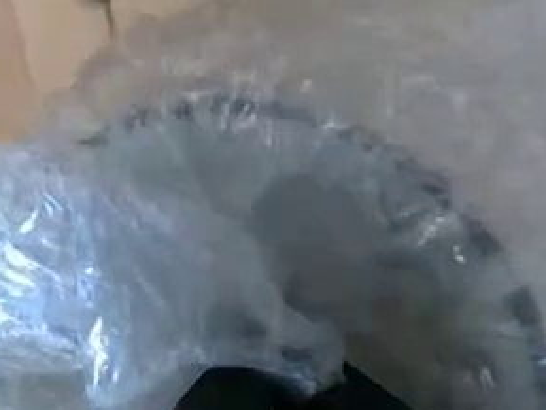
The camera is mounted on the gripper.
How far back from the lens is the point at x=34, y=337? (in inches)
roughly 4.0 inches
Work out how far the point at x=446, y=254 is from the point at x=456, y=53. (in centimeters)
roughly 10.3 centimeters
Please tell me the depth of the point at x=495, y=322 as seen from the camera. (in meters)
roughly 0.095 meters
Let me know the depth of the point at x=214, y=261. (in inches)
roughly 3.7 inches
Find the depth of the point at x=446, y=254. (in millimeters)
roughly 96 millimeters
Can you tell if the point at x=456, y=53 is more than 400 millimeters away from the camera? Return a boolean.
false
